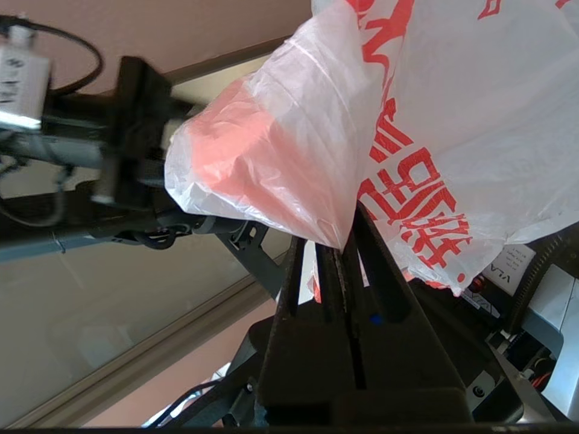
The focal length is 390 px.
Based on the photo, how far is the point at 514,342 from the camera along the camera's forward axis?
0.554 m

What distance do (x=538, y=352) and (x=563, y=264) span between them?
0.548 ft

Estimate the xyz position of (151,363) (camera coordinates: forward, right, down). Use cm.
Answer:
(93.2, -32.9, 35.0)

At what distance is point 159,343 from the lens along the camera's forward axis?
0.964 meters

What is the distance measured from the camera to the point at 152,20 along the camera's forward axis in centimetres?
58.5

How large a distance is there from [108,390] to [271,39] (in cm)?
83.1

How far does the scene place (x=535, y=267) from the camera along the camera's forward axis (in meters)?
0.458

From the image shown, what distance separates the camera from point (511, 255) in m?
0.486

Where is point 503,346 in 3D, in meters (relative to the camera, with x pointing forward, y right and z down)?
(0.555, 0.313, 0.190)

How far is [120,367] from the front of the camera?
0.914 meters

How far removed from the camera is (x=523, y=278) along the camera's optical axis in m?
0.480

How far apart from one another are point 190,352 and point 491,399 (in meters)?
0.753

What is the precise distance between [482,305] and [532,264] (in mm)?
125

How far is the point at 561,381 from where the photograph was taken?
50.9 centimetres

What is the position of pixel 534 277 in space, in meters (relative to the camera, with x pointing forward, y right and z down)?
(0.464, 0.300, 0.074)

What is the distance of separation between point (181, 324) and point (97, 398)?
239 mm

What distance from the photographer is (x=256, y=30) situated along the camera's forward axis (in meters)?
0.708
